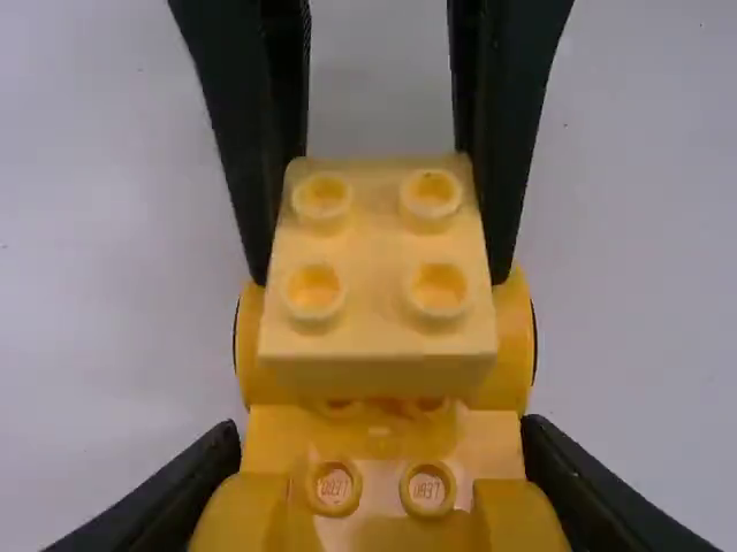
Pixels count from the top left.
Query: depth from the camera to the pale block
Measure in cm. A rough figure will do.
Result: around 7 centimetres
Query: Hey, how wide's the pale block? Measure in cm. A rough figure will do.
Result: around 3 centimetres
